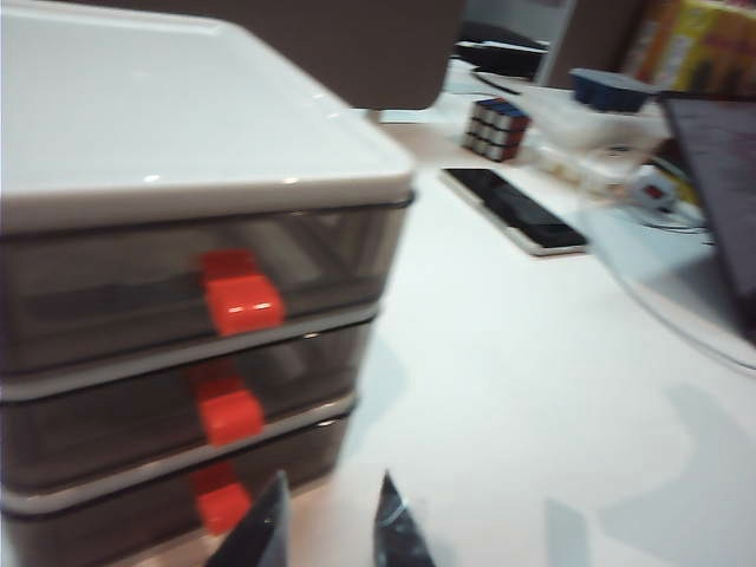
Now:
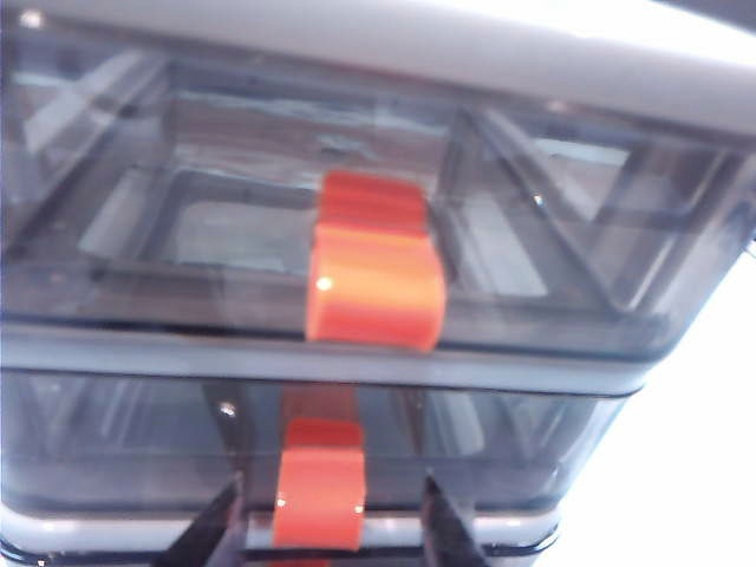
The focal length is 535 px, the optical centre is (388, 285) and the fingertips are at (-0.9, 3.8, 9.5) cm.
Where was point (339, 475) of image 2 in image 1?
[238, 403]
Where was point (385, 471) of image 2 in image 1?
[258, 397]
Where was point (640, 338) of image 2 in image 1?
[369, 288]
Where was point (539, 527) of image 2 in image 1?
[346, 402]
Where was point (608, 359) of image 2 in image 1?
[357, 304]
